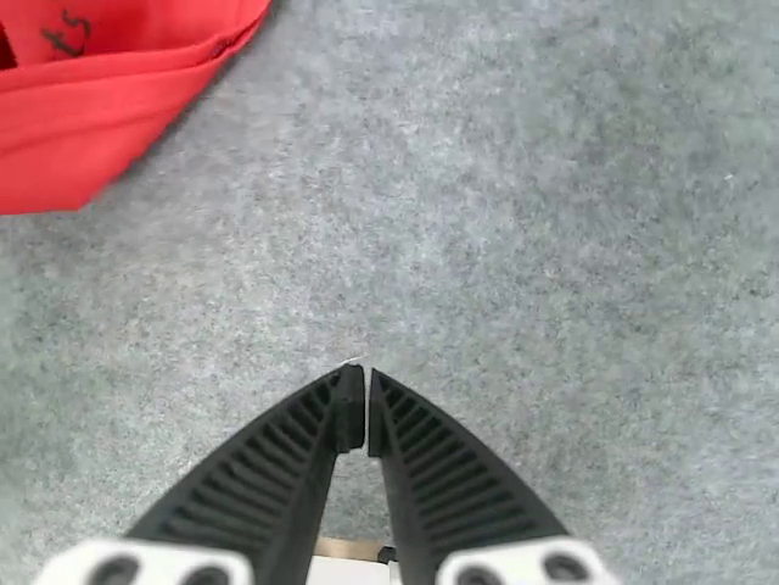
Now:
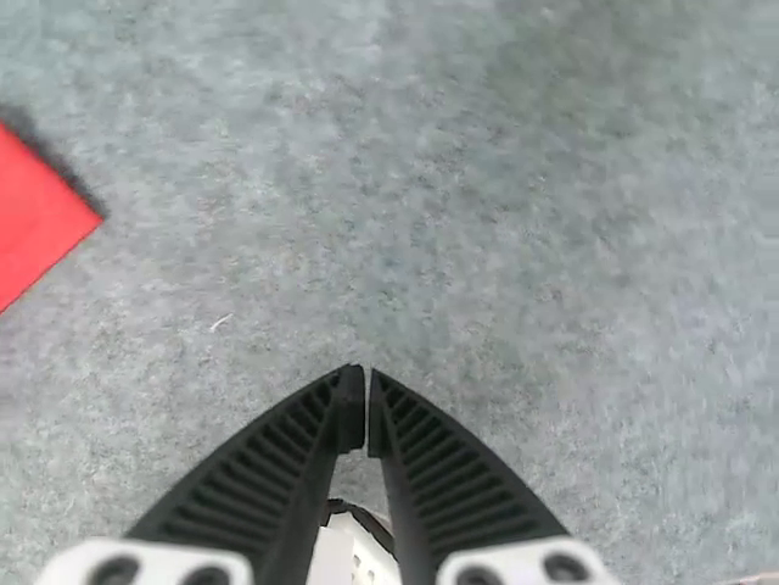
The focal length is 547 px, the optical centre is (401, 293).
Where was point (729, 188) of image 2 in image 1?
out of view
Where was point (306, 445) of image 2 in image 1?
on the gripper
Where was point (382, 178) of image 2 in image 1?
[537, 273]
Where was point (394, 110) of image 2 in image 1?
[567, 217]
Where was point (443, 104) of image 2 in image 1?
[612, 224]
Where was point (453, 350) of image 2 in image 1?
[549, 440]
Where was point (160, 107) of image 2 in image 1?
[362, 159]
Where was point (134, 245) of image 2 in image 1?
[295, 271]
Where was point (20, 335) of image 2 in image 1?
[158, 323]
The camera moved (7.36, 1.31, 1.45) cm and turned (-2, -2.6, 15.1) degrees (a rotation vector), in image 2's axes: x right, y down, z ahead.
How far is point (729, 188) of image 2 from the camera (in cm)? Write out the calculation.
Same point in image 1: out of view, so can't triangulate
Depth by eye ≈ 23.3 cm
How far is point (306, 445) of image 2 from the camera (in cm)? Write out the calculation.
Same point in image 1: it moves with the camera, so can't triangulate
Depth by eye ≈ 10.7 cm
